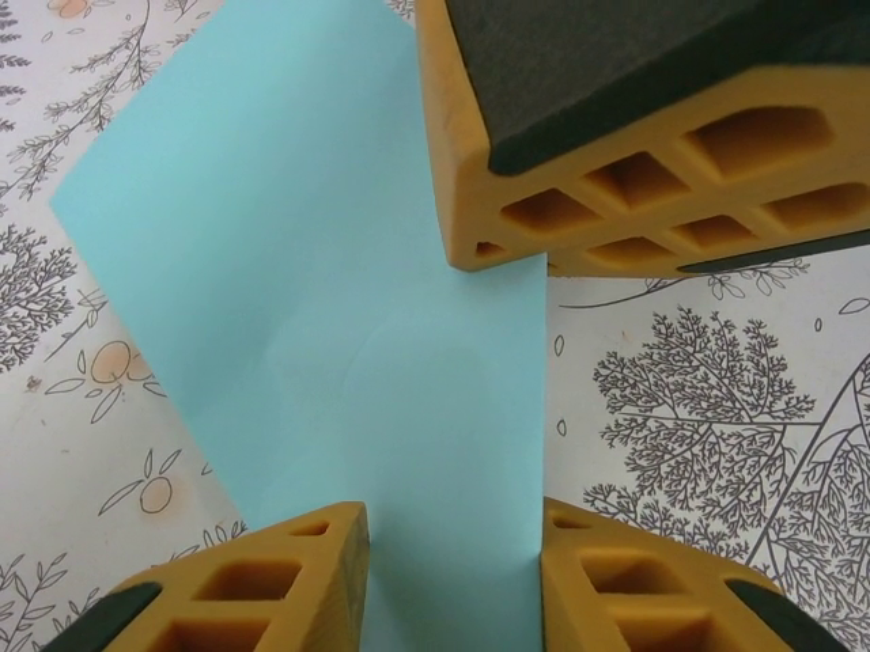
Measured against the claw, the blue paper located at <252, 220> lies left.
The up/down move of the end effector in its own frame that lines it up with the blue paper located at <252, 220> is 0.039 m up.
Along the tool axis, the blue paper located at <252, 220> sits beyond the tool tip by 0.059 m.
